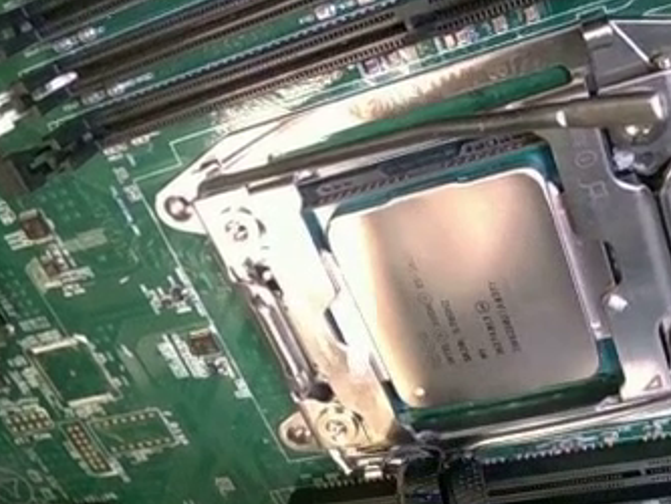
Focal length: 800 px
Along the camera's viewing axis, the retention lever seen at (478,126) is 0.12 metres out.
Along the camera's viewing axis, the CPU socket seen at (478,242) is 0.13 metres out.
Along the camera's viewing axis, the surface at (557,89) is 0.12 metres out.
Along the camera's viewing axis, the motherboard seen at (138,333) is 0.17 metres out.
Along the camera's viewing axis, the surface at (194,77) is 0.13 metres out.
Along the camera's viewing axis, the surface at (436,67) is 0.12 metres out.
